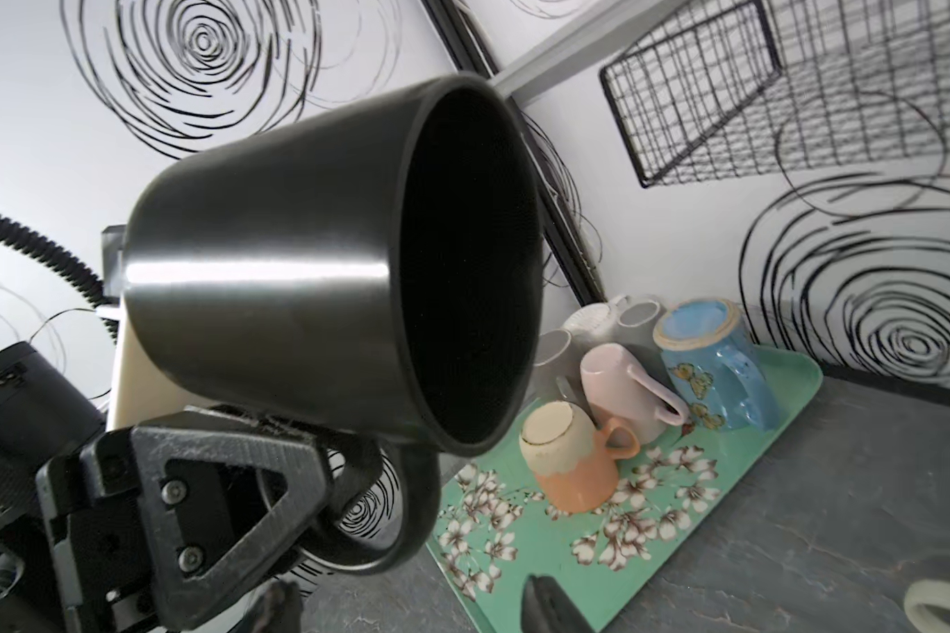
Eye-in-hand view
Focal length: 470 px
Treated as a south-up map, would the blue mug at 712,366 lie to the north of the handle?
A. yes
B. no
B. no
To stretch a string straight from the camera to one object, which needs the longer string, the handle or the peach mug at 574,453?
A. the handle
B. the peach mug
B. the peach mug
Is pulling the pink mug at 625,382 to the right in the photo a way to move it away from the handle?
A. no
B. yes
B. yes
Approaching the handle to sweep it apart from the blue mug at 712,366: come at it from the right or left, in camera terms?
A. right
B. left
A. right
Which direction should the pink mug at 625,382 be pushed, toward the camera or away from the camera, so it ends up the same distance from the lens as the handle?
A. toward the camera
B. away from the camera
A. toward the camera
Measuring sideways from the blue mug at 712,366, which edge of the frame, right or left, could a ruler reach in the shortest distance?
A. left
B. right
B. right
